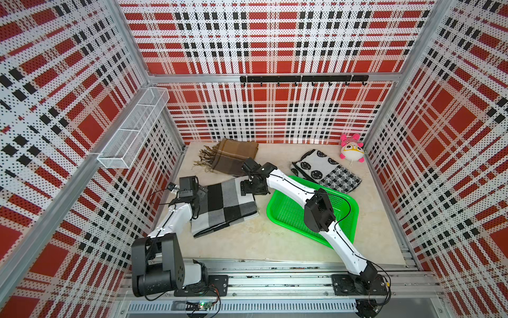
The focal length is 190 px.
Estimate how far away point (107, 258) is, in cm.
68.6
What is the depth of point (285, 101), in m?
1.051
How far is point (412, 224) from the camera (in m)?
0.890
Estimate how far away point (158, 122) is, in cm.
104.5
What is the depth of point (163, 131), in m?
1.089
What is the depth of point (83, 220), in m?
0.603
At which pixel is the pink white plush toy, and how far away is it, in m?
(352, 149), 1.110 m
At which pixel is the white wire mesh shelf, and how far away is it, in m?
(125, 145), 0.721 m
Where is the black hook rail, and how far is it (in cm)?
(278, 79), 89.9 cm
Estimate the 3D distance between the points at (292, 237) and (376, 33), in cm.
92.8
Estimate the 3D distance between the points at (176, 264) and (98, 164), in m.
0.444
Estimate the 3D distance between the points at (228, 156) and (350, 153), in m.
0.714
